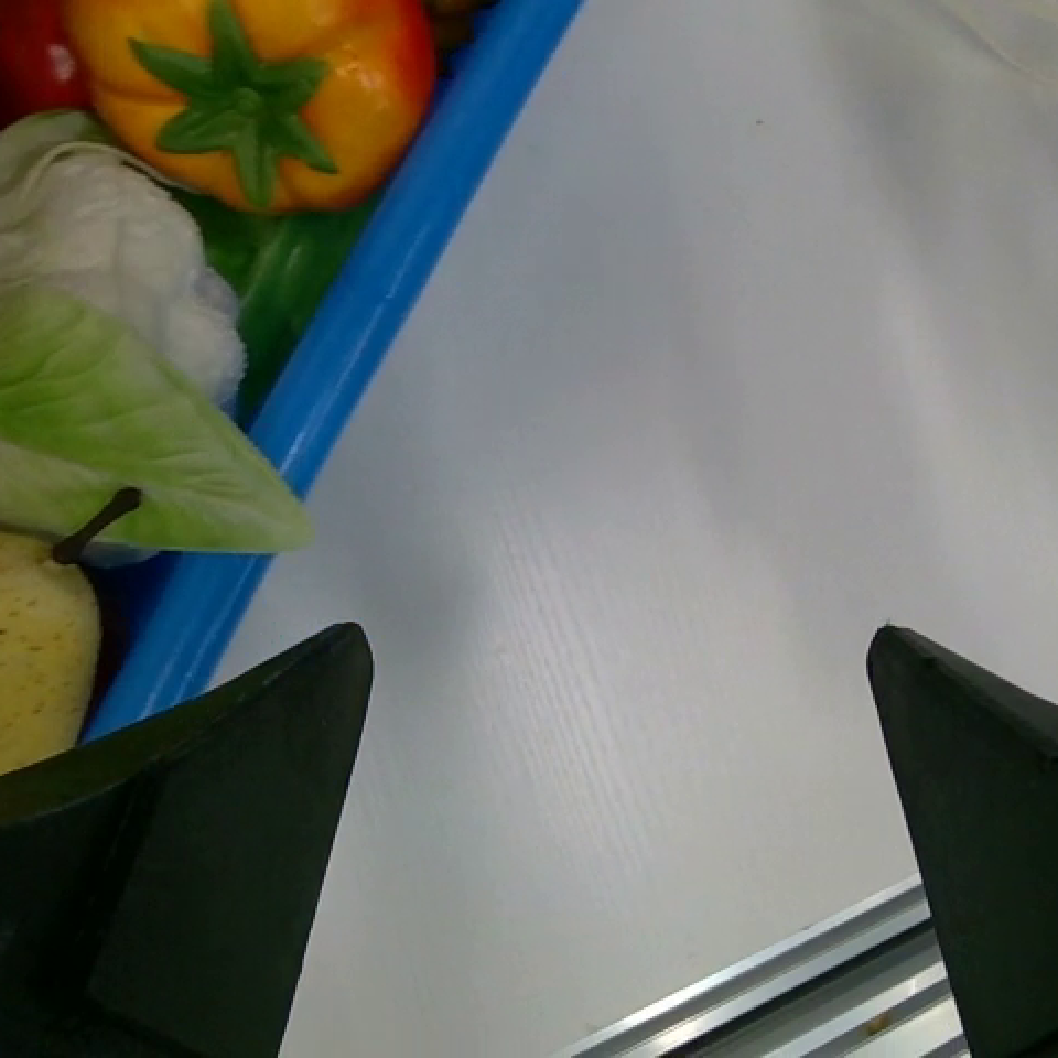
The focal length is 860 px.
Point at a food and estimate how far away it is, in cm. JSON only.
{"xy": [267, 104], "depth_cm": 19.9}
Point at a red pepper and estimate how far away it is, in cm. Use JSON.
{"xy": [18, 71], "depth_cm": 21.9}
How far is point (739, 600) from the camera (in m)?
0.369
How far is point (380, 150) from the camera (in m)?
0.209
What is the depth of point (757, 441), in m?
0.372
